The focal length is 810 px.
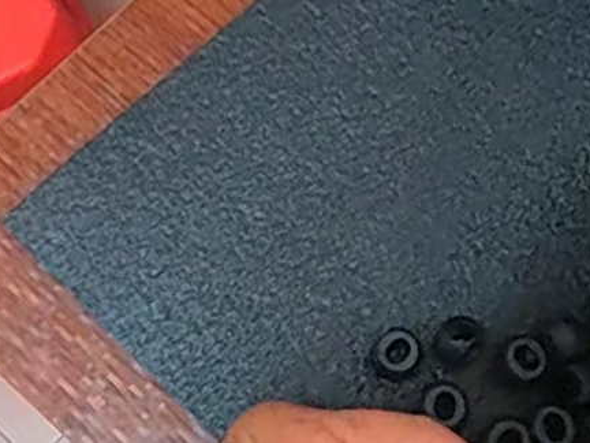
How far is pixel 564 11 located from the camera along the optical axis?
0.33m

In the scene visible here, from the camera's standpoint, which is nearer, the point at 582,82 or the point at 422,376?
the point at 422,376

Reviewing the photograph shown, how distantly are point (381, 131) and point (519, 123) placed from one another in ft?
0.18

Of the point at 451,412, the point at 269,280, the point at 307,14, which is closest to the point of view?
the point at 451,412

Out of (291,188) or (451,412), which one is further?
(291,188)

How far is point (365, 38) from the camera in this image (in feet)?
1.07

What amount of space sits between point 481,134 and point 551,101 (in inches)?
1.28

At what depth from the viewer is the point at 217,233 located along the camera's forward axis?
299mm

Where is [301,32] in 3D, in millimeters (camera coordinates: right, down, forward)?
(3, -76, 326)

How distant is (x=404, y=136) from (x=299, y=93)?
0.146ft

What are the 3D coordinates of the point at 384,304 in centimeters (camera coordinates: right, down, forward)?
(3.2, 3.0, 29.0)

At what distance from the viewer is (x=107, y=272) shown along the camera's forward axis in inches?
11.60

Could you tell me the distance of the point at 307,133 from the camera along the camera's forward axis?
0.31 metres

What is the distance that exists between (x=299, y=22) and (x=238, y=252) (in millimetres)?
100

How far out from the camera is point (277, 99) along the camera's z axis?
0.32 meters

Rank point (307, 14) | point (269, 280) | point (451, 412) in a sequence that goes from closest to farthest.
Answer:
point (451, 412) → point (269, 280) → point (307, 14)

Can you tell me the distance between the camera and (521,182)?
1.002ft

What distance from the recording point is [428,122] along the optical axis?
31.3 centimetres

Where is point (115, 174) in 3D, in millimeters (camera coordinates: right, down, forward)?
(-67, -18, 304)

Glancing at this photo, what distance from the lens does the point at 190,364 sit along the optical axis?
28.4 cm

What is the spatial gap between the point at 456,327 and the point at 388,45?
0.388 ft

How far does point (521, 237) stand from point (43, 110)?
0.19 meters
